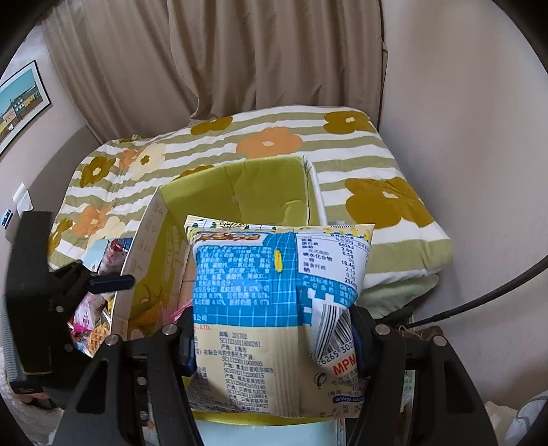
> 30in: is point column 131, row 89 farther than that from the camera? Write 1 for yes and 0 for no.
1
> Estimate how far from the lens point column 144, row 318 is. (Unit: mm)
236mm
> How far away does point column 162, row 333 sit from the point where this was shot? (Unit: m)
0.071m
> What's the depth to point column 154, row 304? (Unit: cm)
26.1cm
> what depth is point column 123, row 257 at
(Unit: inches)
12.5in
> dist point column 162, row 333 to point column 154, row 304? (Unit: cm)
23.8cm
